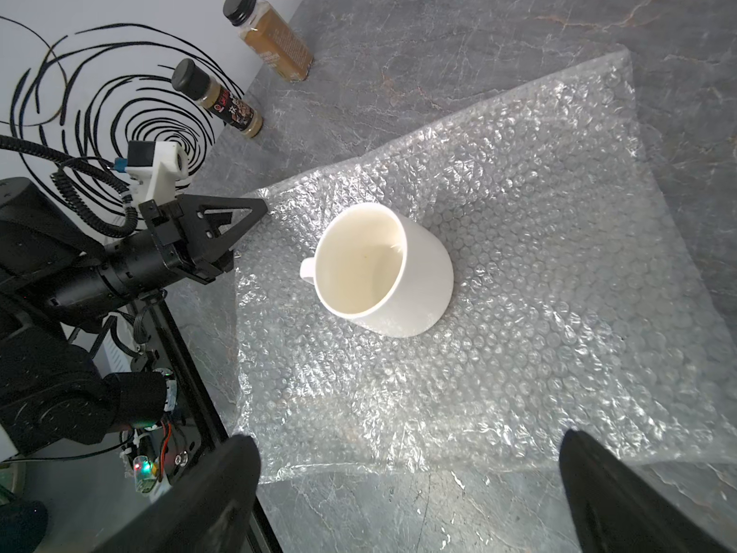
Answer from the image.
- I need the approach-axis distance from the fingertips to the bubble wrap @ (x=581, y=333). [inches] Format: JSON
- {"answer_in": 5.0}
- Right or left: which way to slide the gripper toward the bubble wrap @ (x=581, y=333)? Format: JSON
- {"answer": "right"}
